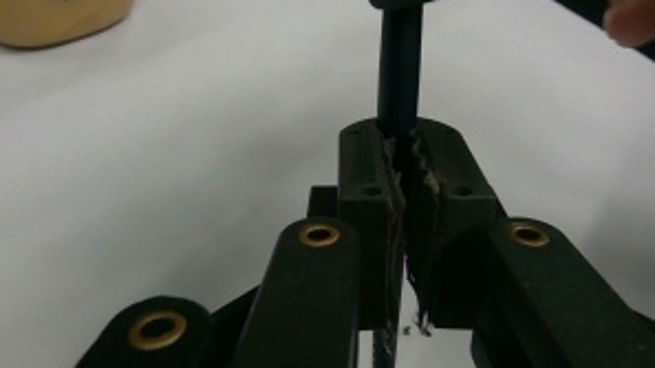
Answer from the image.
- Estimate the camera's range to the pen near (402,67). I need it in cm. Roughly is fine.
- 8 centimetres
